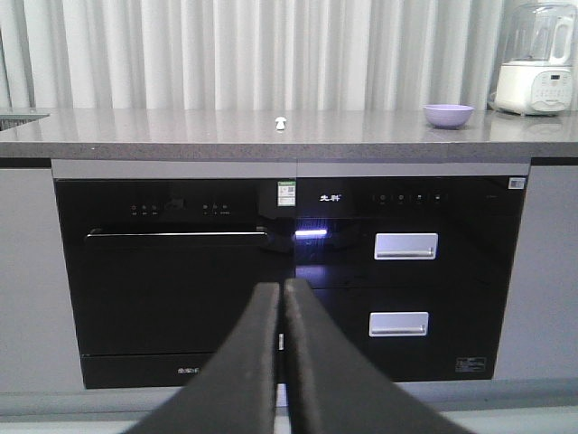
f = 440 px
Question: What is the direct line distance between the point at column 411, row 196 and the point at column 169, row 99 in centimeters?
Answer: 101.3

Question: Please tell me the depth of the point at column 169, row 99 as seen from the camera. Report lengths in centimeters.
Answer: 170.7

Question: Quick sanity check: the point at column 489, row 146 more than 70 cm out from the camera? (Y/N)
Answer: Y

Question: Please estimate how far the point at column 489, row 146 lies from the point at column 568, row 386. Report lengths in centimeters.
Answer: 83.1

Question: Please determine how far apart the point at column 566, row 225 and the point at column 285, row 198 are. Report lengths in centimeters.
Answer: 74.1

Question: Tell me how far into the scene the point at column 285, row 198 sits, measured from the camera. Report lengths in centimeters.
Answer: 112.7

